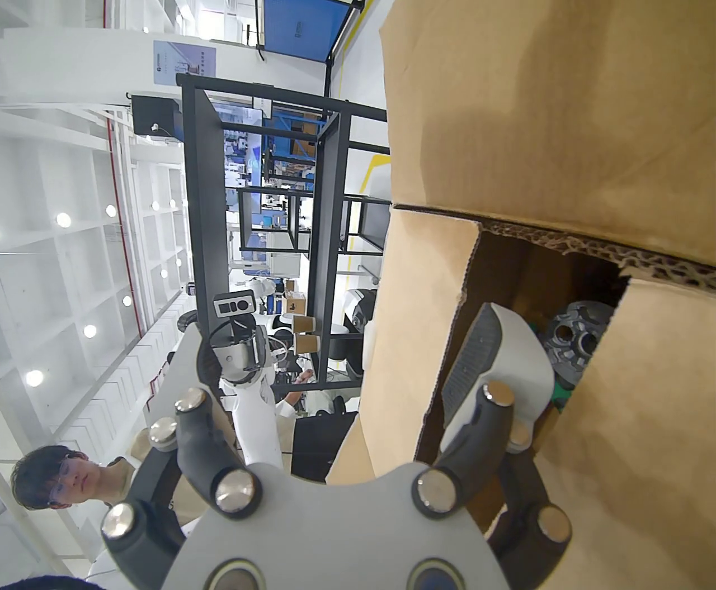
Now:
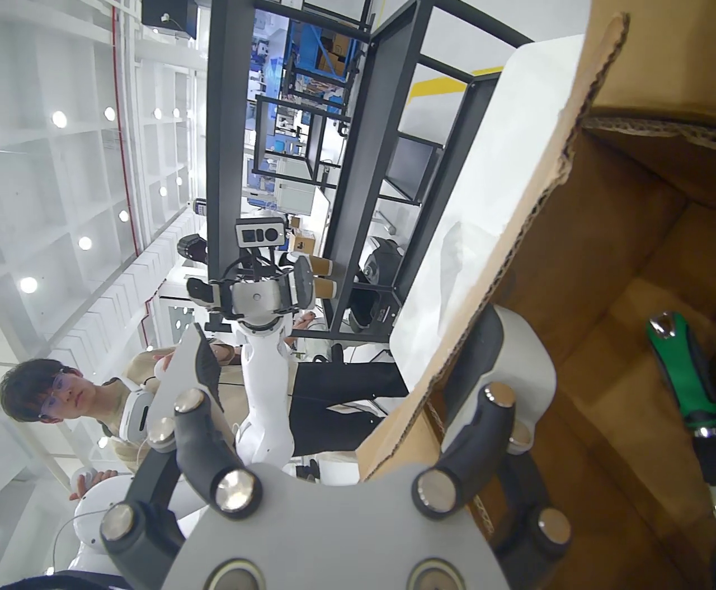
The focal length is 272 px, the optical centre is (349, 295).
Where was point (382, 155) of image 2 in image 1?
[335, 225]
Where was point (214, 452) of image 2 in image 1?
on the gripper
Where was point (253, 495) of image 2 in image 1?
on the gripper
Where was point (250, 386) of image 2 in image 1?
[239, 439]
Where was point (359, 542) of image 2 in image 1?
on the gripper
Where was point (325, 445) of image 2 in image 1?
hidden
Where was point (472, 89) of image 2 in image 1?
hidden
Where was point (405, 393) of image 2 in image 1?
hidden
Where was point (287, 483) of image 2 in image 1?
on the gripper
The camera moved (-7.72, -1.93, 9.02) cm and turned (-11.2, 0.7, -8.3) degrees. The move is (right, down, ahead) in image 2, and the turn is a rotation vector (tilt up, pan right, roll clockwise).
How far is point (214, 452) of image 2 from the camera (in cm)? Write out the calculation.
In image 1: it moves with the camera, so can't triangulate
Estimated depth ≈ 6.3 cm
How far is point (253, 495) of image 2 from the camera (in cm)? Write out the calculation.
In image 1: it moves with the camera, so can't triangulate
Estimated depth ≈ 5.3 cm
